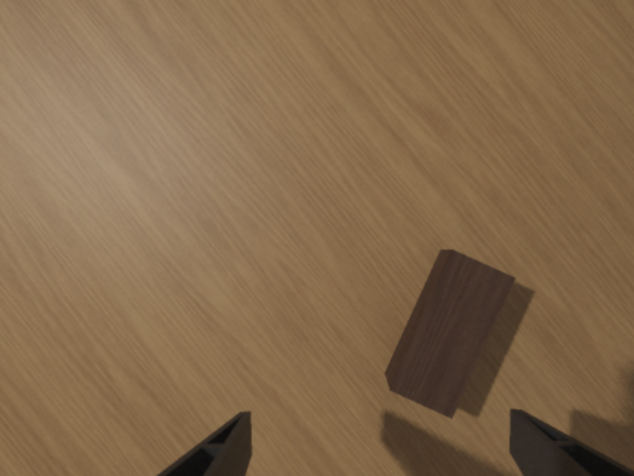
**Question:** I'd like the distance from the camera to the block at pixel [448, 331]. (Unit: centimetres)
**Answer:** Roughly 16.2cm from the viewpoint.

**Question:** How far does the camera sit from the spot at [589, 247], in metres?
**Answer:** Its depth is about 0.182m.

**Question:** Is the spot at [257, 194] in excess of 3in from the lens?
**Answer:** Yes.

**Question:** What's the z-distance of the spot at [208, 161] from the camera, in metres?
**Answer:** 0.195m, roughly.

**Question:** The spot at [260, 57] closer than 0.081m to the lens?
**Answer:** No.

